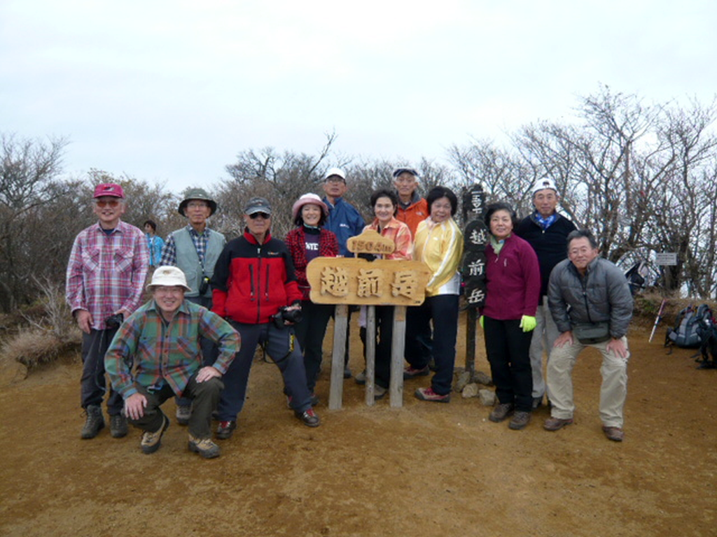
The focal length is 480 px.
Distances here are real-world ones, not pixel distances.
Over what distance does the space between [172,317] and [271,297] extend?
0.72 meters

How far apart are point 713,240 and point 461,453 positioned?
8498 mm

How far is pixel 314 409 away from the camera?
168 inches

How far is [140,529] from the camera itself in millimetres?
2512

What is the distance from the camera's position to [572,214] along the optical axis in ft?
34.4

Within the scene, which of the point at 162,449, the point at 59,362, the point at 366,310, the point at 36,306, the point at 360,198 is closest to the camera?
the point at 162,449

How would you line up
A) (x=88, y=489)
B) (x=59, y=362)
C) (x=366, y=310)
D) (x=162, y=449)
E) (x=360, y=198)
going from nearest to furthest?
(x=88, y=489) → (x=162, y=449) → (x=366, y=310) → (x=59, y=362) → (x=360, y=198)

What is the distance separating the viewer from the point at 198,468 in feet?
10.4

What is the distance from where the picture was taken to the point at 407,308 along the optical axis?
482 centimetres

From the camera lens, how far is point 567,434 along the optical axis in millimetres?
3775

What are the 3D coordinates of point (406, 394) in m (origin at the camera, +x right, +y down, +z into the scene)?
(0.46, 1.21, 4.64)

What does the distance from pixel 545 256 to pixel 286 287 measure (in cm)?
223

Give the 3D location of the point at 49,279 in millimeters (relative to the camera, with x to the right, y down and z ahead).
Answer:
(-5562, 195, 8688)

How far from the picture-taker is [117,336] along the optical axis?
3.14m

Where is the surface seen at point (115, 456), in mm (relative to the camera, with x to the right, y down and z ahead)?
(-1677, 1300, 3338)

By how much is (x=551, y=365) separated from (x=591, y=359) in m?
2.84

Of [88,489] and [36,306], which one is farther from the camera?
[36,306]

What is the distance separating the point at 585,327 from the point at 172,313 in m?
3.05

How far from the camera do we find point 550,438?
3715mm

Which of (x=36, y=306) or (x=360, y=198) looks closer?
(x=36, y=306)

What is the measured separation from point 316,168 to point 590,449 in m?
22.1

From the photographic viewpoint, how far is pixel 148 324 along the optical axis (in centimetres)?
324

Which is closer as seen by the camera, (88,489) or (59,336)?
(88,489)
